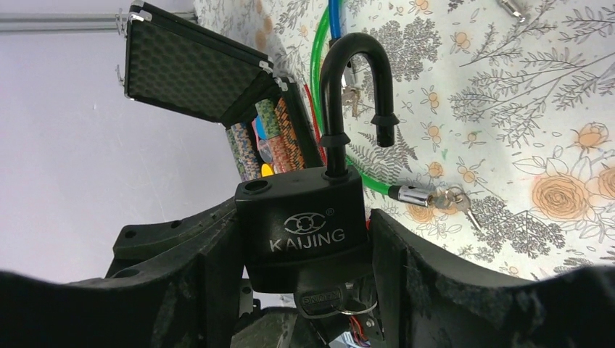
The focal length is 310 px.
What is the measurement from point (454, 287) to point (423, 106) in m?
0.310

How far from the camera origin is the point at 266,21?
0.540m

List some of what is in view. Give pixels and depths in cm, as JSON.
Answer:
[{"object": "shackle", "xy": [333, 94], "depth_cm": 12.0}]

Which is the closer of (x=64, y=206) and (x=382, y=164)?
(x=382, y=164)

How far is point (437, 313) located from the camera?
7.1 cm

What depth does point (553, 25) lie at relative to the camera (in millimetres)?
233

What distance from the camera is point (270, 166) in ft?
2.069

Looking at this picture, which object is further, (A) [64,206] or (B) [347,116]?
(A) [64,206]

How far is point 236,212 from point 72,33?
0.848m

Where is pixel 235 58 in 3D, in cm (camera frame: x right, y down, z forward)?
(-11.7, -18.5, 48.6)

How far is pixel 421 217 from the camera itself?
1.273 ft

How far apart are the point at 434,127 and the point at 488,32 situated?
101 mm

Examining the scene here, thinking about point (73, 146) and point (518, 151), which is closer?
point (518, 151)

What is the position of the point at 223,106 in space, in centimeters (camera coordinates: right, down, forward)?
(-18.7, -15.1, 67.1)

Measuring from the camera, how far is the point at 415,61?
1.095ft

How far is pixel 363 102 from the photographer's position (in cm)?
41.1

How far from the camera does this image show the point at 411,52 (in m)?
0.335

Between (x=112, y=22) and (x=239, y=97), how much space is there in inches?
16.43
